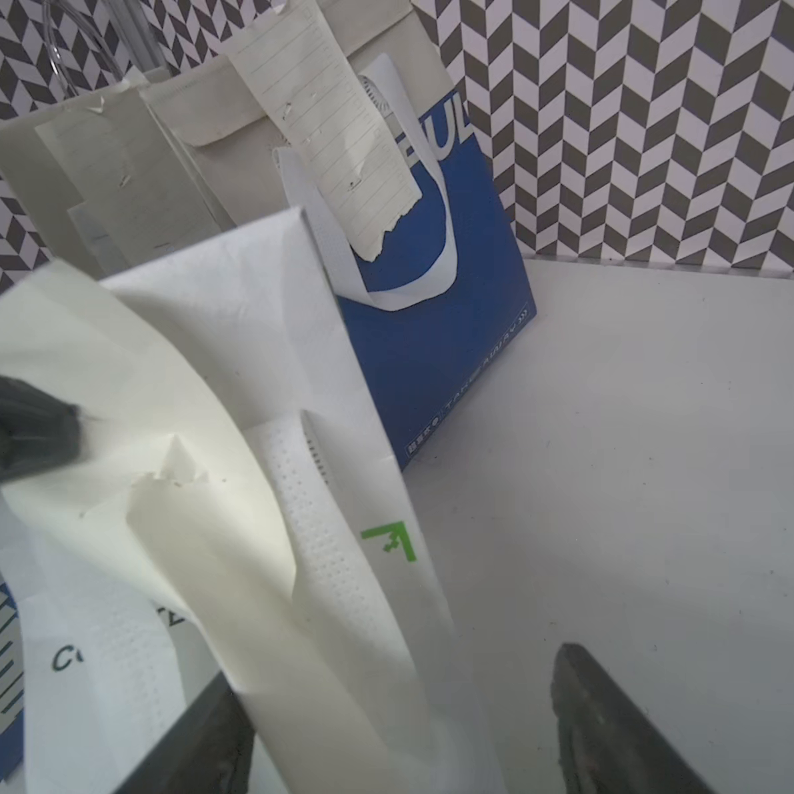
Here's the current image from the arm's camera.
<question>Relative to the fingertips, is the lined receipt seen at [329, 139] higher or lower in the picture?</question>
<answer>higher</answer>
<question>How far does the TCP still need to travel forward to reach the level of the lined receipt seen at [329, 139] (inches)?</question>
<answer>10.5</answer>
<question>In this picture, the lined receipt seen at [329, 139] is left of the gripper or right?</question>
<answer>left</answer>
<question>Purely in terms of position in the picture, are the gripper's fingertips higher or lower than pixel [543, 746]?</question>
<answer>higher</answer>
